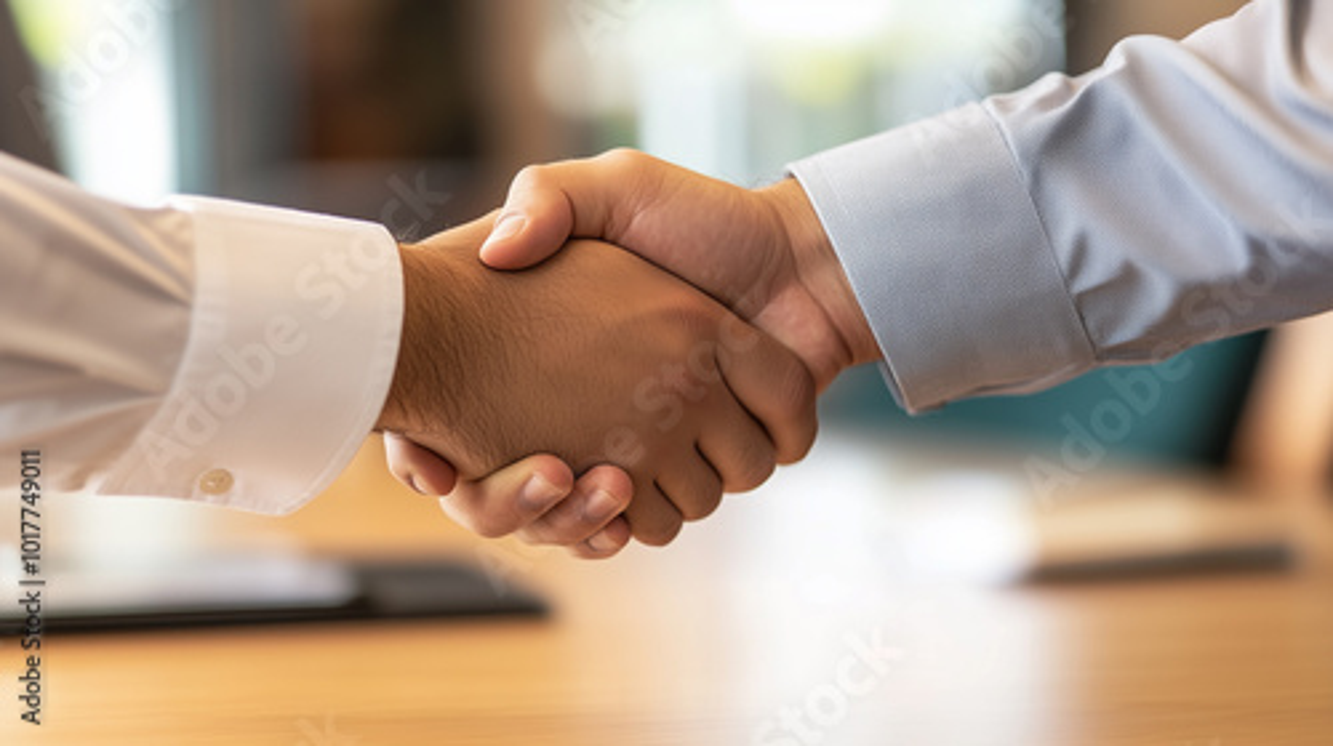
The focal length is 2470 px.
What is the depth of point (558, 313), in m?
0.829
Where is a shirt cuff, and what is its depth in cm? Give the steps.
Pixel: (273, 361)
Edge pixels: (203, 502), (339, 219)
Apparent size = sqrt((339 - 203)^2 + (502 - 219)^2) = 314 px
Real size: about 9.5 cm
Depth = focal length * real size / apparent size = 2470 * 9.5 / 314 = 74.7 cm
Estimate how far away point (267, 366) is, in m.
0.737
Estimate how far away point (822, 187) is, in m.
0.860
